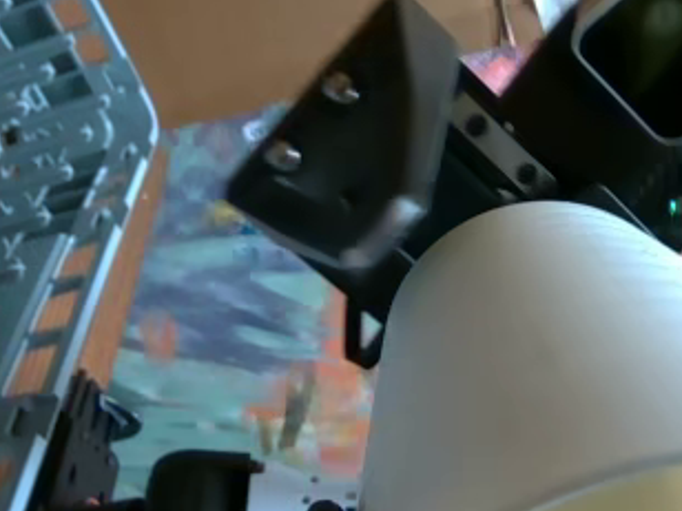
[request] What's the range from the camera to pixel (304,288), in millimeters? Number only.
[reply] 1104
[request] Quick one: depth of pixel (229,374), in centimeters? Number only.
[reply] 123.4
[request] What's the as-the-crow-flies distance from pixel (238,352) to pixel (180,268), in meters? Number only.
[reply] 0.200
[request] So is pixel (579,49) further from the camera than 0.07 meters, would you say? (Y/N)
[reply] Y.
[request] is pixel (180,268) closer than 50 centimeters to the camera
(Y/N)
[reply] N.
